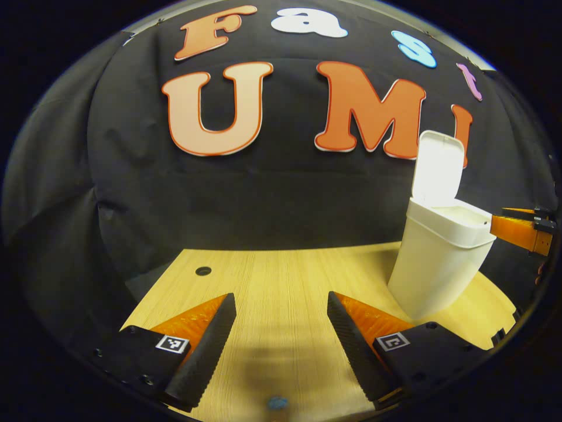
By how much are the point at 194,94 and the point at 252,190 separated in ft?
1.124

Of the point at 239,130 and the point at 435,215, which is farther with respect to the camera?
the point at 239,130

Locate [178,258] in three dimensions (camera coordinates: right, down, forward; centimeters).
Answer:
(-33.0, 17.2, 51.9)

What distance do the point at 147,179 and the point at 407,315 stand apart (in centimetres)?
77.9

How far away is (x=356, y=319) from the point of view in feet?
0.303

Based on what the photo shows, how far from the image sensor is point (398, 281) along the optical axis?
0.340 metres

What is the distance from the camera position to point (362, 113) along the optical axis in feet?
1.271

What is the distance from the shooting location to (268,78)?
0.353 meters

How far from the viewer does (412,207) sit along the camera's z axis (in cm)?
31.7

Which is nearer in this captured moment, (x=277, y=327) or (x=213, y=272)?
(x=277, y=327)

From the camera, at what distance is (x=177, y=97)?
1.174 feet

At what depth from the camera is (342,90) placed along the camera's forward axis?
0.361 meters

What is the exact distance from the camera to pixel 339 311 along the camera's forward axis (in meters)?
0.107

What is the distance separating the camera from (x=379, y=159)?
45.1cm

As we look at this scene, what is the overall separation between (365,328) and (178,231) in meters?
0.577

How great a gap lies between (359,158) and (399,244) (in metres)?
0.394

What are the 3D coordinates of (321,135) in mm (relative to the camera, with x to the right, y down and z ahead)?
(99, -209, 418)

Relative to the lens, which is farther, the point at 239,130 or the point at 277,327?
the point at 239,130

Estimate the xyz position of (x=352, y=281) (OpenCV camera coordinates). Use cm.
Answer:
(18.2, 20.0, 42.0)

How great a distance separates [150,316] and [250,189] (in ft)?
1.444

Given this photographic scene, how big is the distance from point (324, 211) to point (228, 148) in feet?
1.041
